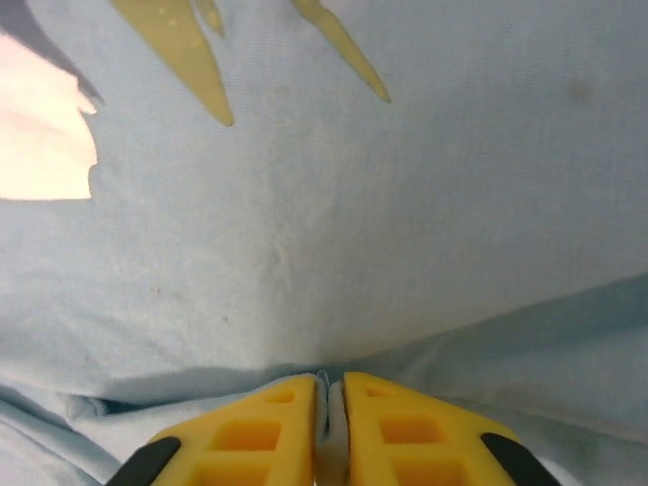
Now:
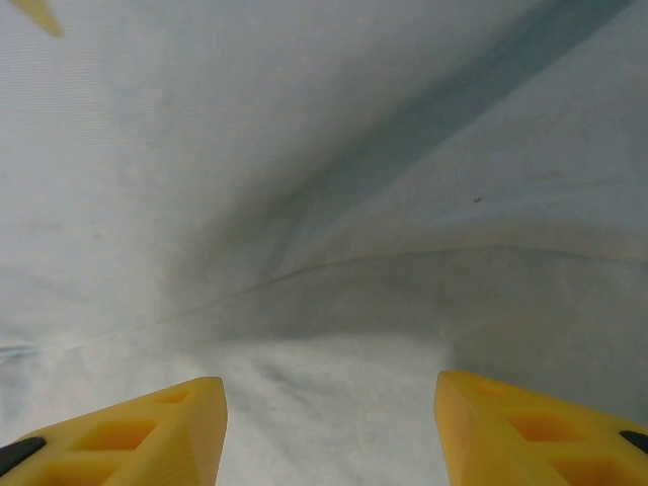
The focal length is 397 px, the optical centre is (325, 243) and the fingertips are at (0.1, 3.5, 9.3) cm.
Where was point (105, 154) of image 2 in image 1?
[252, 249]
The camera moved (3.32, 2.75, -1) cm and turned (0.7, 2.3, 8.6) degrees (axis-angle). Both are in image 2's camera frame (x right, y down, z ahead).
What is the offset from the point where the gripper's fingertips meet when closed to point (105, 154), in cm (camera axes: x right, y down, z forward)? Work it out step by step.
Same point in image 1: (252, 249)
Lens distortion: small
With the camera's turn undone = (252, 249) rotated by (-0.7, -2.3, -8.6) degrees = (238, 266)
Disparity in x = 238 − 105 = 133 px
Pixels from centre = 238 − 325 = -87 px
Depth = (focal length × move right − pixels from centre × move ahead) ÷ disparity = (397 × 3.32 − (-87) × (-1)) ÷ 133 = (1318.04 − 87) ÷ 133 = 1231.04 ÷ 133 = 9.3 cm
Right of the camera = (x − centre x) × depth ÷ focal length = (105 − 325) × 9.3 ÷ 397 = -5.2 cm
Down from the camera = (y − centre y) × depth ÷ focal length = (154 − 243) × 9.3 ÷ 397 = -2.1 cm
From the fingertips = (right, down, depth) − fingertips = (-5.2, -2.1, 9.3) − (0.1, 3.5, 9.3) = (-5.3, -5.6, 0.0) cm
If I closed now, would that point be between the fingertips? no
